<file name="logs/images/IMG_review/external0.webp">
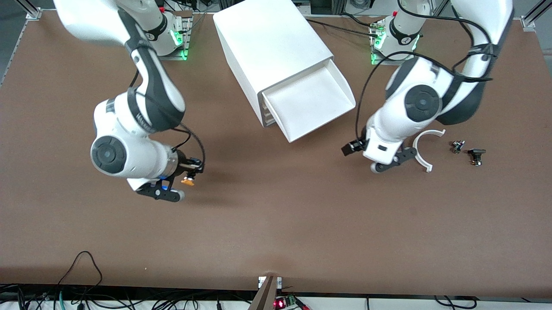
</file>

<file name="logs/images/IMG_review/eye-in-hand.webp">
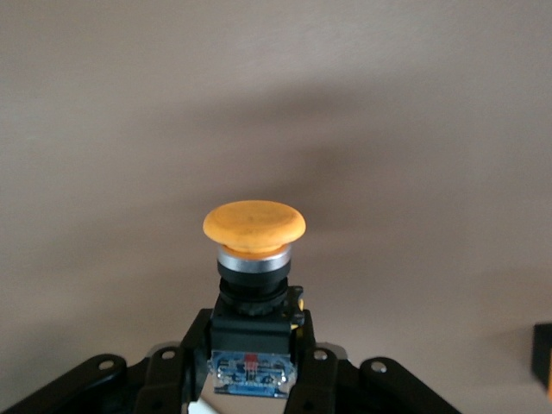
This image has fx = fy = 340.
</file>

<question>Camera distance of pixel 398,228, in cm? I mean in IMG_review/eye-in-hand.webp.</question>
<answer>34.6</answer>
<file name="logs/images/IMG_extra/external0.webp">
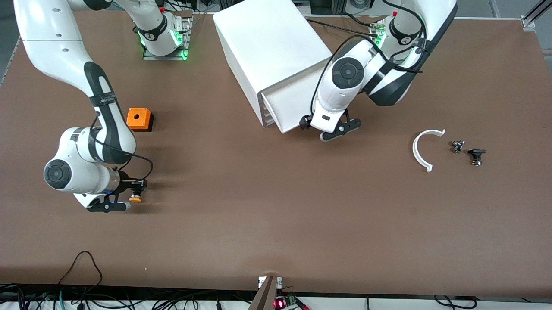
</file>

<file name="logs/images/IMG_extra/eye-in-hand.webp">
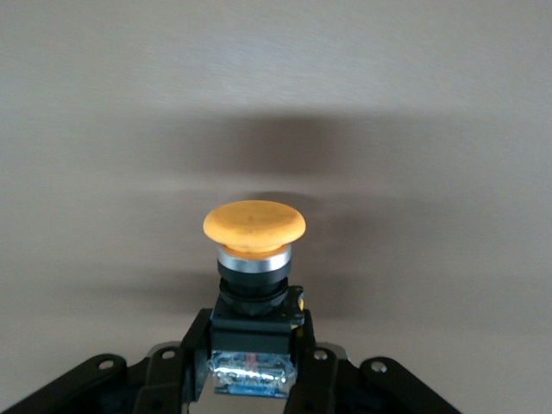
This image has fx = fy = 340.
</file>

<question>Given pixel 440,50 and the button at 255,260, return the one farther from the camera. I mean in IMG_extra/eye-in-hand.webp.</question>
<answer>pixel 440,50</answer>
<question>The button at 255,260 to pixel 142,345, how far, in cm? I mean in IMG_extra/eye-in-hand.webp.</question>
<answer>12.9</answer>
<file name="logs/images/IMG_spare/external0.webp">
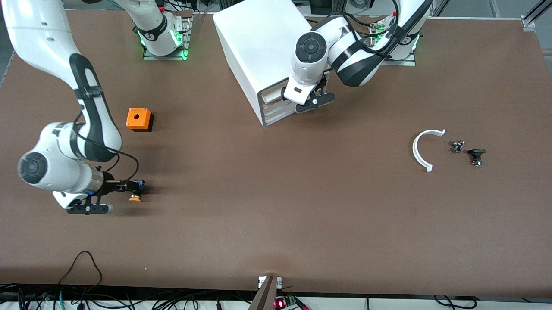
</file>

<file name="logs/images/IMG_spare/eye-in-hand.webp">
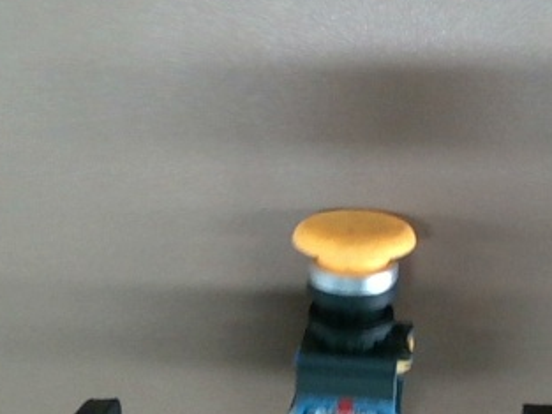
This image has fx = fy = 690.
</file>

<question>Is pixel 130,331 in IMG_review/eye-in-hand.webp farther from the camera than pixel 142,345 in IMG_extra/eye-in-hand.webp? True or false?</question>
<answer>True</answer>
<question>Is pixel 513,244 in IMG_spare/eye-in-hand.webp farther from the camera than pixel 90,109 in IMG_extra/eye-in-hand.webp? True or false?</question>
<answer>True</answer>
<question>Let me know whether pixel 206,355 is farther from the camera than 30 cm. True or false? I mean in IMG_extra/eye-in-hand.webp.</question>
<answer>False</answer>
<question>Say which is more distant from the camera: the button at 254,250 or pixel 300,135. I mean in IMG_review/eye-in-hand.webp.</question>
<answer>pixel 300,135</answer>
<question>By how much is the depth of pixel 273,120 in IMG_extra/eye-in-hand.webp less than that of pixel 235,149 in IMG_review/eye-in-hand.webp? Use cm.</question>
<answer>16.2</answer>
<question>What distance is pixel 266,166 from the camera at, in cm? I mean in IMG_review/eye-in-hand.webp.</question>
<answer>33.3</answer>
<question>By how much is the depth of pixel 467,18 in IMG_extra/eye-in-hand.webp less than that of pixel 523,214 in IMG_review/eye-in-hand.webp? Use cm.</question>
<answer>17.8</answer>
